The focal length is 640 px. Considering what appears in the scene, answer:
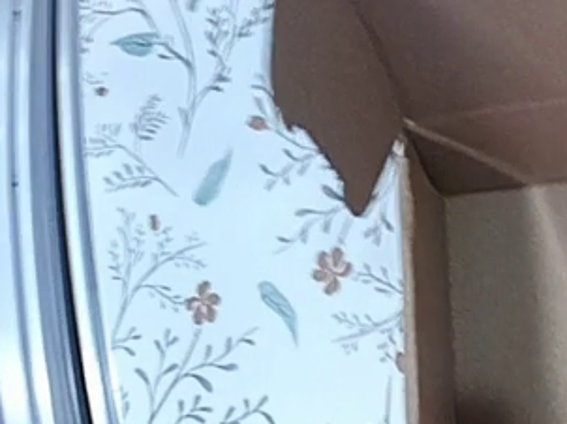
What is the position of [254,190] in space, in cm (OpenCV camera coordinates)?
(-1.3, -1.0, 28.8)

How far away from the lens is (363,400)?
0.248 metres

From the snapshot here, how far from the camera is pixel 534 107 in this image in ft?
0.599

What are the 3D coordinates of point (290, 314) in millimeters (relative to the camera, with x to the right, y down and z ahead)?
(3, 43, 269)

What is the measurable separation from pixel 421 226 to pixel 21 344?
0.775 ft

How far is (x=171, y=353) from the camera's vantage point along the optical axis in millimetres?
289

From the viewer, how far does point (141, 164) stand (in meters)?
0.318

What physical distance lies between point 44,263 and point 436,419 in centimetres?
23.1

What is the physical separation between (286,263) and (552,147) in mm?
122

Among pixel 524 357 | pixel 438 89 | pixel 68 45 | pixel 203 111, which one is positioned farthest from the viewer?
pixel 68 45

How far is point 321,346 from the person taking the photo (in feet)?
0.852

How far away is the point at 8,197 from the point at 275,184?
17.5cm

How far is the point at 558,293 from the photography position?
0.733 feet

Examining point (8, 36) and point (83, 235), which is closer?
point (83, 235)

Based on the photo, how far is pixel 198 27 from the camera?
0.322 m

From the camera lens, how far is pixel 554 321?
0.728ft

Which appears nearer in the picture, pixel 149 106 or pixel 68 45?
pixel 149 106

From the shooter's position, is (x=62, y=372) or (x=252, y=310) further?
(x=62, y=372)

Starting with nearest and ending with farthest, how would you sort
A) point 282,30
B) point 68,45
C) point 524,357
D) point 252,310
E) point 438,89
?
point 282,30, point 438,89, point 524,357, point 252,310, point 68,45

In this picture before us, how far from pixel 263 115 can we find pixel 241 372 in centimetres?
11.6

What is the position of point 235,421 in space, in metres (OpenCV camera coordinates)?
(-0.022, 0.091, 0.270)

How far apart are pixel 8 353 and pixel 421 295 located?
24.6 cm

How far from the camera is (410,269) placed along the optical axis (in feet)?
0.639
